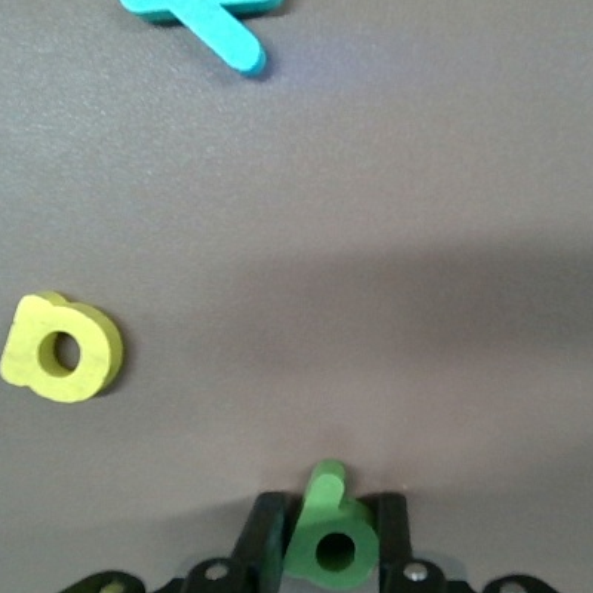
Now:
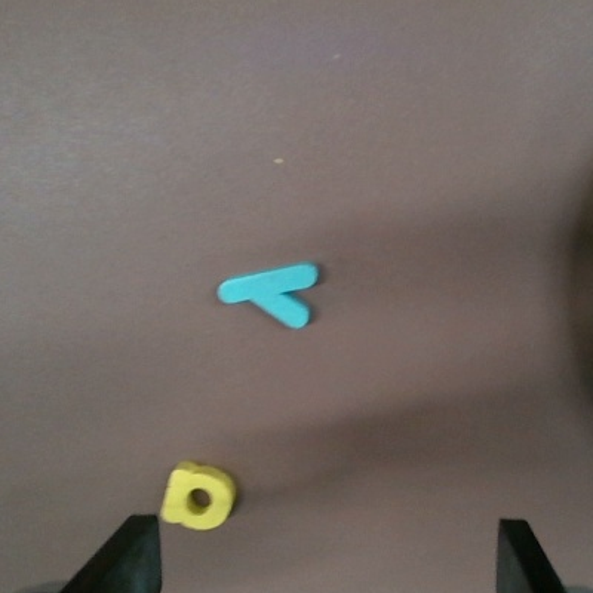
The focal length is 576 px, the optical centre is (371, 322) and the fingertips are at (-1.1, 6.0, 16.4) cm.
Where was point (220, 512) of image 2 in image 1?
[92, 376]
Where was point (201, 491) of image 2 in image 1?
[67, 339]
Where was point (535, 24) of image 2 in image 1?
out of view
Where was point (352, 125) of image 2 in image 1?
out of view
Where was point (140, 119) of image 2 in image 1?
out of view
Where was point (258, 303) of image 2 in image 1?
[183, 18]
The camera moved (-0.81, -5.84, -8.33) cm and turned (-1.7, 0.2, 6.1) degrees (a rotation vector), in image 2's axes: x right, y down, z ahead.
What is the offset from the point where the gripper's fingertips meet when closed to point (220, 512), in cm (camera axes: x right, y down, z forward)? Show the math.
Same point in image 1: (92, 376)
Lens distortion: small
Without the rotation = (92, 376) rotated by (1.7, -0.2, -6.1) degrees = (97, 388)
Shift in y = 388 - 512 = -124 px
Pixels from centre = 388 - 322 = 66 px
Depth = (focal length × move down - pixels from centre × move ahead) / shift = (576 × (-5.84) - 66 × (-8.33)) / (-124) = (-3363.84 - (-549.78)) / (-124) = -2814.06 / (-124) = 22.7 cm
Right of the camera = (x - centre x) × depth / focal length = (220 - 371) × 22.7 / 576 = -6.0 cm
Down from the camera = (y - centre y) × depth / focal length = (512 - 322) × 22.7 / 576 = 7.5 cm
Offset = (right, down, depth) - fingertips = (-6.0, 7.5, 22.7) - (-1.1, 6.0, 16.4) = (-4.9, 1.5, 6.3) cm
Between the fingers? no
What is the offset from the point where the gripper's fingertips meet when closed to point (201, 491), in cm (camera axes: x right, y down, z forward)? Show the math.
Same point in image 1: (67, 339)
Lens distortion: small
Without the rotation = (67, 339) rotated by (1.7, -0.2, -6.1) degrees = (67, 354)
Shift in y = 354 - 491 = -137 px
Pixels from centre = 354 - 322 = 32 px
Depth = (focal length × move down - pixels from centre × move ahead) / shift = (576 × (-5.84) - 32 × (-8.33)) / (-137) = (-3363.84 - (-266.56)) / (-137) = -3097.28 / (-137) = 22.6 cm
Right of the camera = (x - centre x) × depth / focal length = (201 - 371) × 22.6 / 576 = -6.7 cm
Down from the camera = (y - centre y) × depth / focal length = (491 - 322) × 22.6 / 576 = 6.6 cm
Offset = (right, down, depth) - fingertips = (-6.7, 6.6, 22.6) - (-1.1, 6.0, 16.4) = (-5.6, 0.6, 6.2) cm
Between the fingers? no
